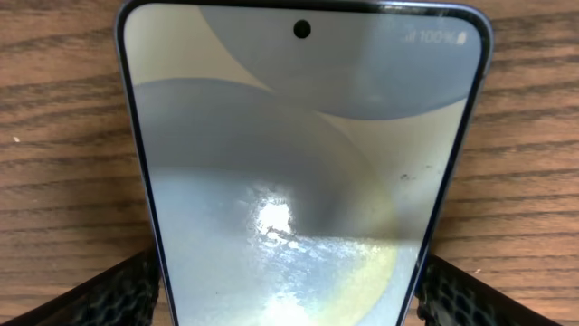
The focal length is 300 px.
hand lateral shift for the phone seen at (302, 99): right by 0.4 cm
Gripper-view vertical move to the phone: up
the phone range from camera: 6.4 cm
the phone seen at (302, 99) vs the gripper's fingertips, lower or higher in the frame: higher
